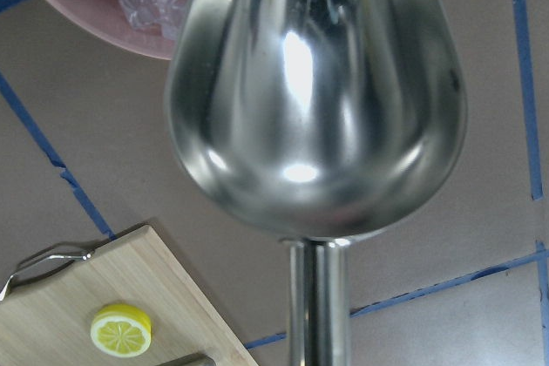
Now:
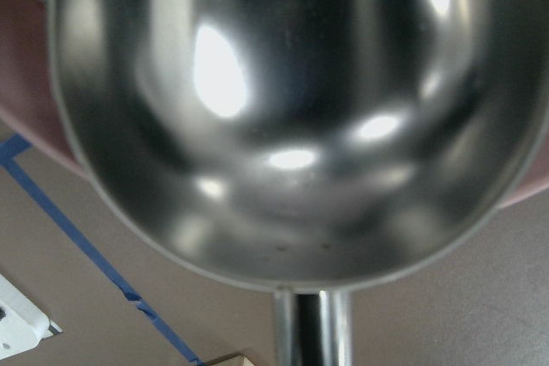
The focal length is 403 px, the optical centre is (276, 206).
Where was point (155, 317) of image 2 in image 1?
[76, 186]
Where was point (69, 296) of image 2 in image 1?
[0, 165]
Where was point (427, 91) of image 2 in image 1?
out of view
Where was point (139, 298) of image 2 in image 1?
[64, 167]
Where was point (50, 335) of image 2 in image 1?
out of view
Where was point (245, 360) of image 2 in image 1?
[150, 228]
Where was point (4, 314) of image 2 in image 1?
out of view
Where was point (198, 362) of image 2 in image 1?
[110, 233]
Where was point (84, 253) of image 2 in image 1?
[20, 120]
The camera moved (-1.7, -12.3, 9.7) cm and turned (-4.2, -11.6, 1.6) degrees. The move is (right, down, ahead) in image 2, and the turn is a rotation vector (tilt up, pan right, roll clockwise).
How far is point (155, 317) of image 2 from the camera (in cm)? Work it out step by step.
Same point in image 1: (76, 186)
Lens distortion: small
With the camera's turn undone = (76, 186) rotated by (4.2, 11.6, -1.6) degrees = (168, 163)
Shift in y = 163 - 317 = -154 px
Pixels from centre = 163 - 206 = -43 px
Depth = (focal length · move down - pixels from centre · move ahead) / shift = (403 · (-12.3) - (-43) · 9.7) / (-154) = (-4956.9 - (-417.1)) / (-154) = -4539.8 / (-154) = 29.5 cm
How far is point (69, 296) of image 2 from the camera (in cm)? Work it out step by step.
Same point in image 1: (0, 165)
Lens distortion: small
With the camera's turn undone = (0, 165) rotated by (4.2, 11.6, -1.6) degrees = (103, 147)
Shift in y = 147 - 296 = -149 px
Pixels from centre = 147 - 206 = -59 px
Depth = (focal length · move down - pixels from centre · move ahead) / shift = (403 · (-12.3) - (-59) · 9.7) / (-149) = (-4956.9 - (-572.3)) / (-149) = -4384.6 / (-149) = 29.4 cm
